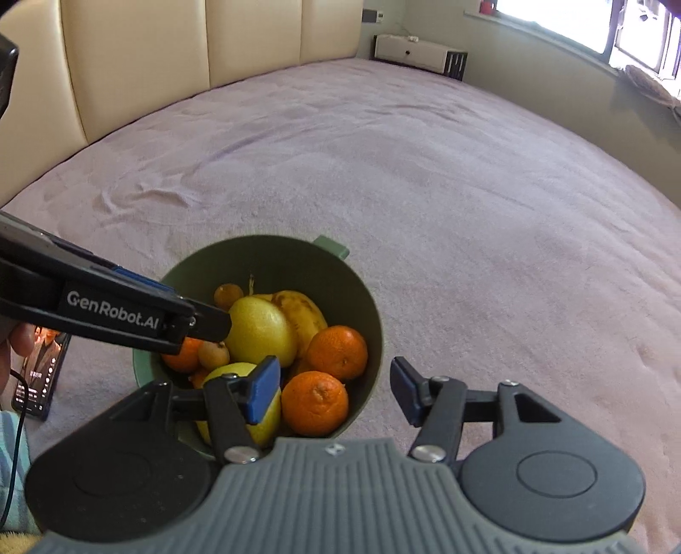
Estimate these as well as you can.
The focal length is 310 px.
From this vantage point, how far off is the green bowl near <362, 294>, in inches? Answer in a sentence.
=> The depth of the green bowl near <362, 294> is 10.2in.
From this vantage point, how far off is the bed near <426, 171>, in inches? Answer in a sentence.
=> From the lens, the bed near <426, 171> is about 21.3in away.
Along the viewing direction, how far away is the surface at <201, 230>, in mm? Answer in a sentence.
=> The z-distance from the camera to the surface at <201, 230> is 400mm.
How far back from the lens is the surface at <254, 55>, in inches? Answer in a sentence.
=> In this image, the depth of the surface at <254, 55> is roughly 36.3in.
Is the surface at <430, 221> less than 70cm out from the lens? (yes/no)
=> Yes
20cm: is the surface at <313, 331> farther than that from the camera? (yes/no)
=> Yes
